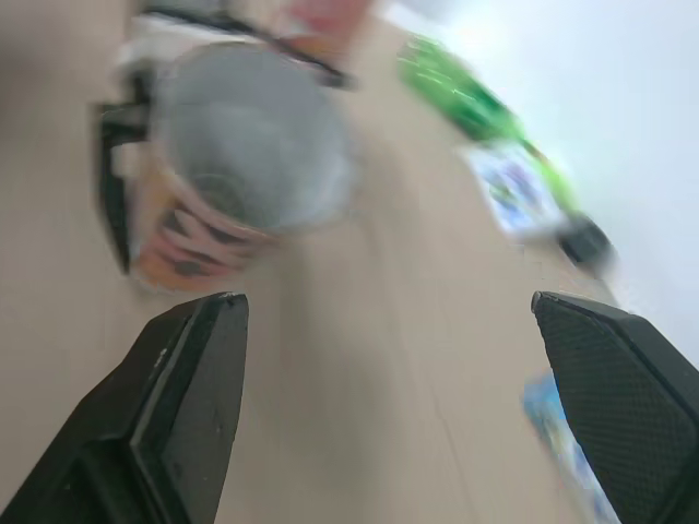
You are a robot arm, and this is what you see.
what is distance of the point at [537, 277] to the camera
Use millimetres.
roughly 497 millimeters
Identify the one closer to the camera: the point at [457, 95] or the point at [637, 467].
the point at [637, 467]
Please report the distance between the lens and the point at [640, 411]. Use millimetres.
roughly 67 millimeters
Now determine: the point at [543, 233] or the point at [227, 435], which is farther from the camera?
the point at [543, 233]
